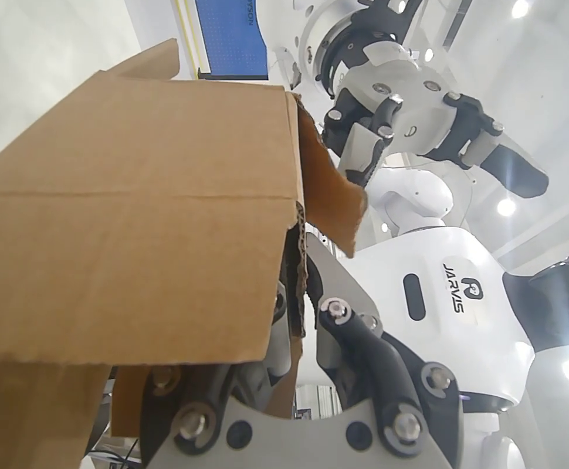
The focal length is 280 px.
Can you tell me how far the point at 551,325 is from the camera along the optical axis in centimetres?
40.6

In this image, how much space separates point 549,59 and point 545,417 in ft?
15.77

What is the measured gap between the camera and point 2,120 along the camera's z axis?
0.805 ft

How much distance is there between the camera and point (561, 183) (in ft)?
10.92

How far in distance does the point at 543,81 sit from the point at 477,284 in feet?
16.03

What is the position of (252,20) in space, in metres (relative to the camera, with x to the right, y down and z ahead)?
(-0.314, -2.084, 2.699)

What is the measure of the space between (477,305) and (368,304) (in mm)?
365

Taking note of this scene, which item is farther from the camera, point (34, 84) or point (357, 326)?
point (34, 84)

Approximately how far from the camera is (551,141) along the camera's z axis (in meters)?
3.38

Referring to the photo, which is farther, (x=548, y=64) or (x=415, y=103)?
(x=548, y=64)

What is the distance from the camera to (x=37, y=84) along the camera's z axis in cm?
28.7

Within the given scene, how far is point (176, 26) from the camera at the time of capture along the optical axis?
8.316ft

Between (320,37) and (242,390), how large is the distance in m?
0.23

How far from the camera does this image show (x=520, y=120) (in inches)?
146.44

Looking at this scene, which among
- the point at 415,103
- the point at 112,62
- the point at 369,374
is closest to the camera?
the point at 369,374

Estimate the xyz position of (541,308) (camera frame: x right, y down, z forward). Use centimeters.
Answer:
(42.3, 12.2, 41.9)

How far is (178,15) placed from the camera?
2.55 m

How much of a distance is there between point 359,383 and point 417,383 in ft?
0.05

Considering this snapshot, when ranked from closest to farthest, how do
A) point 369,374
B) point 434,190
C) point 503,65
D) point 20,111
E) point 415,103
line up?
point 369,374
point 415,103
point 20,111
point 434,190
point 503,65

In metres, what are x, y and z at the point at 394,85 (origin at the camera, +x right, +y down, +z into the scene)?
(0.068, -0.092, 0.167)

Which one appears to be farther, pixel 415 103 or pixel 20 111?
pixel 20 111

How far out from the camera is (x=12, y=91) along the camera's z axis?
256 millimetres

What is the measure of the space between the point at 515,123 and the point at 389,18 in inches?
200.94
